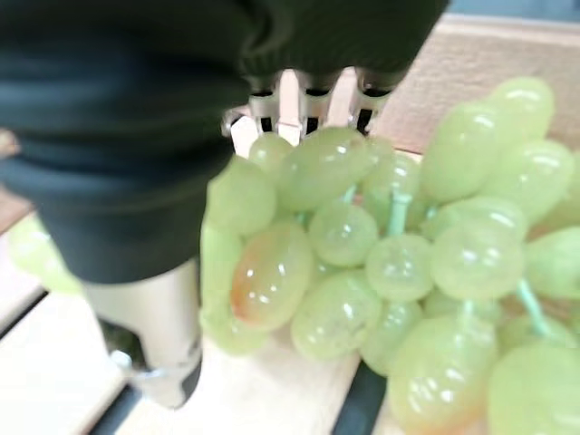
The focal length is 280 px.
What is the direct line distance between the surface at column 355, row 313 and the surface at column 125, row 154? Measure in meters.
0.080 meters
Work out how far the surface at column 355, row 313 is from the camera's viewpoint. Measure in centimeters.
9.4 centimeters
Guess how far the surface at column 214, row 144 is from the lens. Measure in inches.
2.1 inches
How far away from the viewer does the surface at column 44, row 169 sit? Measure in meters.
0.044 meters
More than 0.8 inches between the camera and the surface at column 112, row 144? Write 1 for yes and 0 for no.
1
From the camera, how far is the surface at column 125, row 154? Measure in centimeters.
4.4 centimeters
